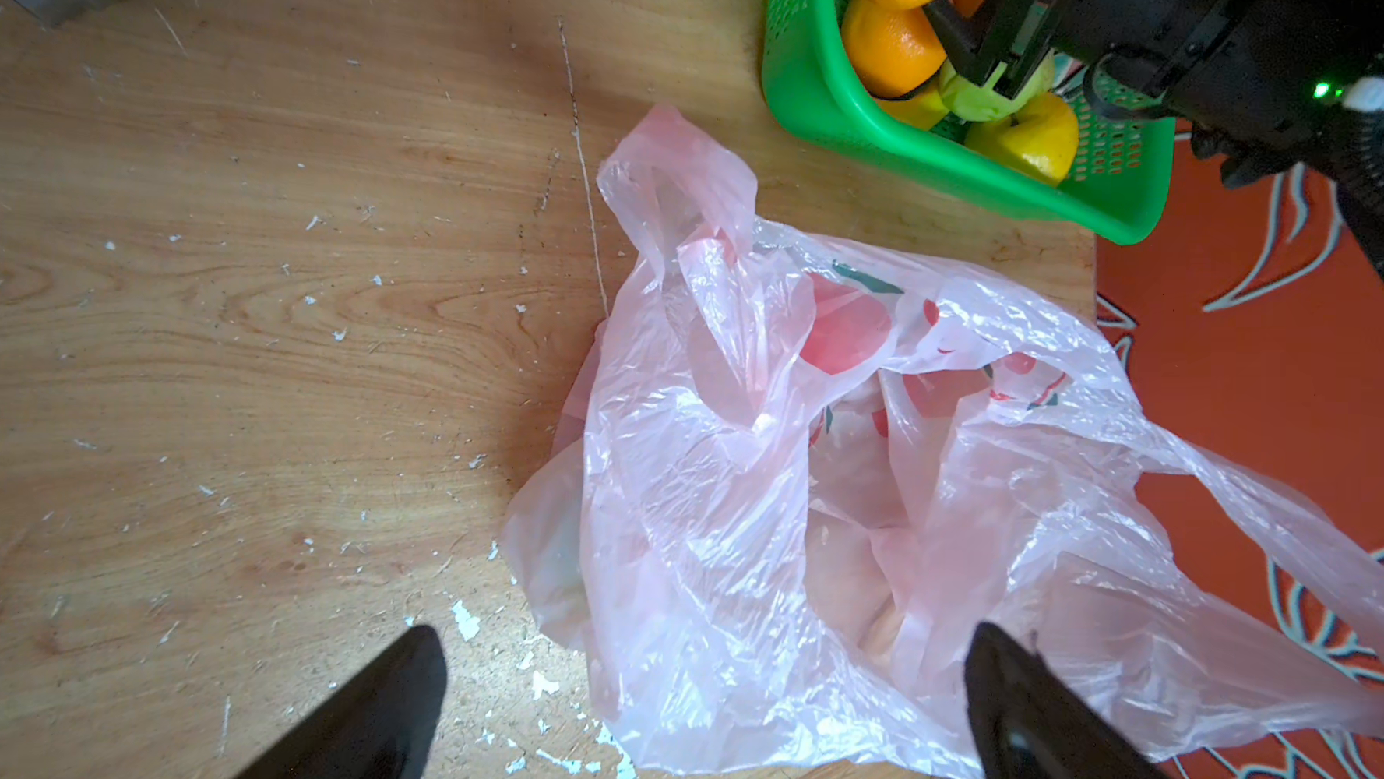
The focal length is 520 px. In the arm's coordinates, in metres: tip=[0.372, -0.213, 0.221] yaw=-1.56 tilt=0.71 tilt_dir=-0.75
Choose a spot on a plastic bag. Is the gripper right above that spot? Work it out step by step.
Plastic bag: at (709, 509)
Spot straight below the gripper: (492, 472)
Error right in the picture ~ 0.057 m
Error up in the picture ~ -0.002 m
Picture right, in the arm's axes = (cos(yaw), sin(yaw)) = (cos(-1.56), sin(-1.56)) = (0.011, -1.000)
Picture up, in the arm's axes = (-sin(yaw), cos(yaw)) = (1.000, 0.011)
Move = error right * picture right + error up * picture up = 0.057 * (0.011, -1.000) + (-0.002) * (1.000, 0.011) = (-0.001, -0.057) m
Target = tip + move = (0.372, -0.213) + (-0.001, -0.057) = (0.371, -0.270) m
Distance to move = sqrt((-0.001)**2 + (-0.057)**2) = 0.057 m
Lined up (within 0.02 m)? 0.057 >= 0.02, so no
